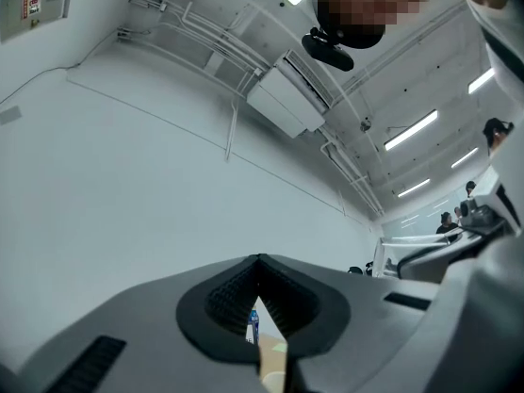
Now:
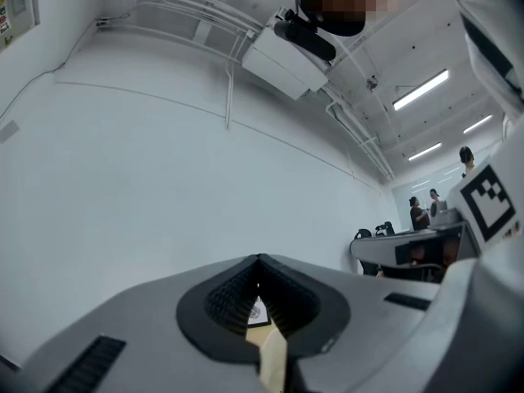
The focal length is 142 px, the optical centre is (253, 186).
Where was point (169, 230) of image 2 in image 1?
[156, 259]
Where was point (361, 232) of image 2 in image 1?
[352, 269]
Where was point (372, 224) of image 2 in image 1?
[362, 261]
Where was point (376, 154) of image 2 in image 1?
[366, 191]
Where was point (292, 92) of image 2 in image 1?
[291, 131]
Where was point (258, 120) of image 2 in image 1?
[257, 154]
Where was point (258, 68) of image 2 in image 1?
[261, 105]
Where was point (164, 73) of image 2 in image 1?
[173, 97]
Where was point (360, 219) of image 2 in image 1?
[350, 255]
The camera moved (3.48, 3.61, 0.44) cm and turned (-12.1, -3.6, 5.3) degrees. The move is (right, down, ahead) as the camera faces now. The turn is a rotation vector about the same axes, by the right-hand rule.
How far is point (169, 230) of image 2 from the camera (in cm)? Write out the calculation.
Match in image 1: (156, 259)
Lens distortion: too large to triangulate
Depth by eye ≈ 66.9 cm
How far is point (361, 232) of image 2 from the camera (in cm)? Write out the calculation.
Match in image 1: (352, 269)
Lens distortion: too large to triangulate
Depth by eye ≈ 151.2 cm
